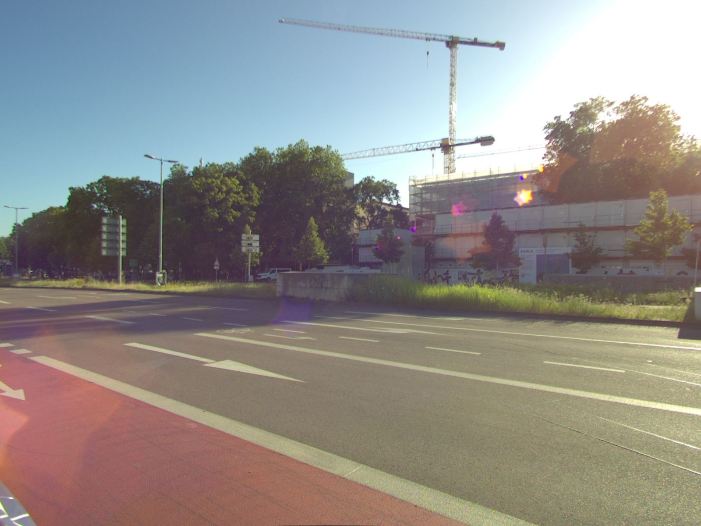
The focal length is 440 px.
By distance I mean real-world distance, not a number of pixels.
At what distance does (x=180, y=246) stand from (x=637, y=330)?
219 ft

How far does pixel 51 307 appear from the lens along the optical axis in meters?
17.9

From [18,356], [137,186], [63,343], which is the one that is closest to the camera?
[18,356]

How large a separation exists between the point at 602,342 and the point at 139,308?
1502 centimetres

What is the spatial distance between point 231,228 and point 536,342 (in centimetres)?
6346

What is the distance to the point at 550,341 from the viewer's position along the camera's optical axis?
8294 millimetres

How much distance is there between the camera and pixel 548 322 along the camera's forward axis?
438 inches

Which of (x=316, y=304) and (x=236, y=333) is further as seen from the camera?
(x=316, y=304)

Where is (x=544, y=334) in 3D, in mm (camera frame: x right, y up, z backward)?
(3959, -1426, -9159)

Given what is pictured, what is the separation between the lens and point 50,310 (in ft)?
52.7

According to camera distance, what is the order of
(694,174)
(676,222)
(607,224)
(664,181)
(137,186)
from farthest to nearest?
(137,186), (664,181), (694,174), (607,224), (676,222)

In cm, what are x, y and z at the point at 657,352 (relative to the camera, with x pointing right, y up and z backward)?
(482, -137, -710)

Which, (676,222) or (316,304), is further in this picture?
(676,222)

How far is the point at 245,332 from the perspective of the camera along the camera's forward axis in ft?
32.6

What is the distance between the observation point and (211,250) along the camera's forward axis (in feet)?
199

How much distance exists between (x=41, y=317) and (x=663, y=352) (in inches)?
639

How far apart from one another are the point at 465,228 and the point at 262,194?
33.4 meters

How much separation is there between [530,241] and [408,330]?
42.4 metres

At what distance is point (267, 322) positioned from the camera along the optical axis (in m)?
11.7

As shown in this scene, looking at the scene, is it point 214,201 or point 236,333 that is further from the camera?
point 214,201

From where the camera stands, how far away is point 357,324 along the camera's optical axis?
11.1m

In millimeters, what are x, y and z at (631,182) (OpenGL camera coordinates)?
(32537, 9101, -52296)

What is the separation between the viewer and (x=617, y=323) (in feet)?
34.7
